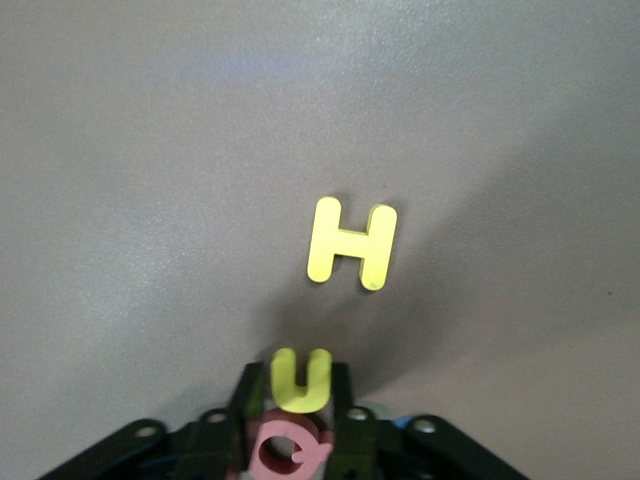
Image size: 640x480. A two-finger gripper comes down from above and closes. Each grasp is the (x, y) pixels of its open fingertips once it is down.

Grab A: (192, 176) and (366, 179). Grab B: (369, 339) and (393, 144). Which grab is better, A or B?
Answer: B

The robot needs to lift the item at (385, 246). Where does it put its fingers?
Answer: [[283, 232], [417, 252]]

